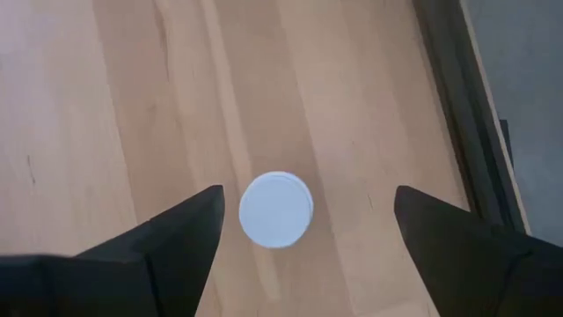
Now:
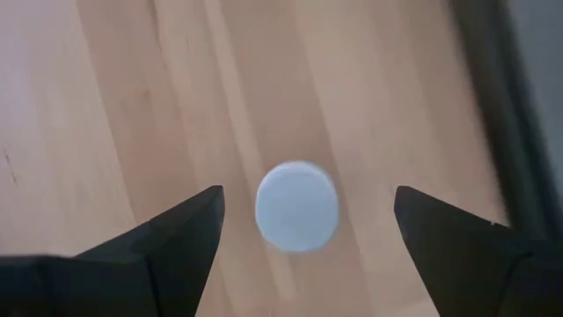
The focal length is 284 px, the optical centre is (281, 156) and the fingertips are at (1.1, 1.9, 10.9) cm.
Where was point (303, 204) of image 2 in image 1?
[280, 206]
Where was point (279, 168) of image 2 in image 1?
[263, 176]
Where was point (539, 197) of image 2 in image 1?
[500, 205]
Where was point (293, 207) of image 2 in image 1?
[271, 208]
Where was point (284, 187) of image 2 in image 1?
[264, 191]
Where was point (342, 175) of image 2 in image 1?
[325, 185]
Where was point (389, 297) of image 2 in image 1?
[370, 299]
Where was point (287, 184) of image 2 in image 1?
[266, 188]
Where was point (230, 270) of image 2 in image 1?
[221, 270]
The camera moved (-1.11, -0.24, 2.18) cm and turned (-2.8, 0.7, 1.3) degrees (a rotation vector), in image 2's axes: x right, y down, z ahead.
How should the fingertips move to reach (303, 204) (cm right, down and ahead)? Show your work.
In image 1: (280, 206)
Lens distortion: small
Corrected for the turn = (280, 206) rotated by (2.8, -0.7, -1.3) degrees = (278, 192)
Disparity in x = 278 - 303 = -25 px
Pixels from centre = 278 - 281 = -3 px
Depth = (focal length × move right - pixels from centre × move ahead) / disparity = (284 × (-1.11) - (-3) × 2.18) / (-25) = (-315.24 - (-6.54)) / (-25) = -308.7 / (-25) = 12.3 cm
Right of the camera = (x - centre x) × depth / focal length = (303 - 281) × 12.3 / 284 = 1.0 cm
Down from the camera = (y - centre y) × depth / focal length = (204 - 156) × 12.3 / 284 = 2.1 cm
From the fingertips = (right, down, depth) - fingertips = (1.0, 2.1, 12.3) - (1.1, 1.9, 10.9) = (-0.1, 0.2, 1.4) cm
Would the fingertips close on that exact spot? maybe
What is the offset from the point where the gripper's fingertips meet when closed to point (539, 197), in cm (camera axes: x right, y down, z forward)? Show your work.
In image 1: (500, 205)
Lens distortion: small
Corrected for the turn = (500, 205) rotated by (2.8, -0.7, -1.3) degrees = (494, 186)
Disparity in x = 494 - 539 = -45 px
Pixels from centre = 494 - 281 = 213 px
Depth = (focal length × move right - pixels from centre × move ahead) / disparity = (284 × (-1.11) - 213 × 2.18) / (-45) = (-315.24 - 464.34) / (-45) = -779.58 / (-45) = 17.3 cm
Right of the camera ≈ 16.0 cm
Down from the camera ≈ 2.5 cm
From the fingertips = (right, down, depth) - fingertips = (16.0, 2.5, 17.3) - (1.1, 1.9, 10.9) = (14.9, 0.6, 6.4) cm
Would the fingertips close on that exact spot? no
